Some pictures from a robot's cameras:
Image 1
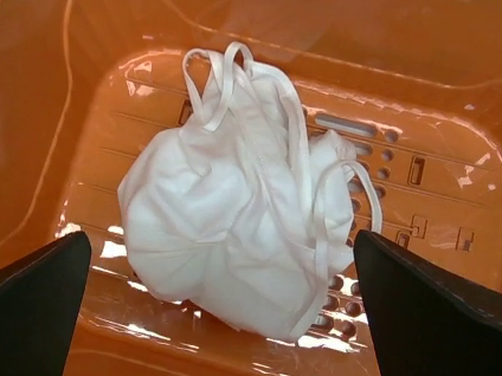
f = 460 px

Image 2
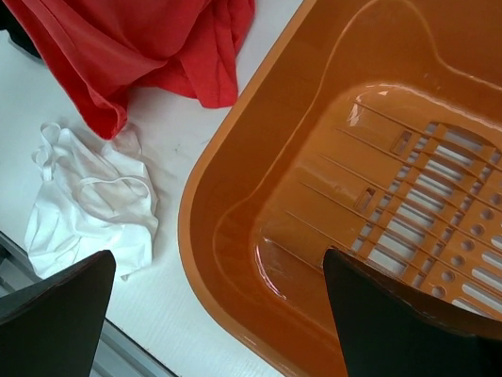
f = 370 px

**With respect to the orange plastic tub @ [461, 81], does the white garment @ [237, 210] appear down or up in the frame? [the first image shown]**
down

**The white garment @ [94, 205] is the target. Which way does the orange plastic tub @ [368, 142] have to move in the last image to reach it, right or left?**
left

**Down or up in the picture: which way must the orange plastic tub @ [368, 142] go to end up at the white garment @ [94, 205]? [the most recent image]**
down

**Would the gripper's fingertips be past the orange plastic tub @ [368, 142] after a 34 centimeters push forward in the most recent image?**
Yes.

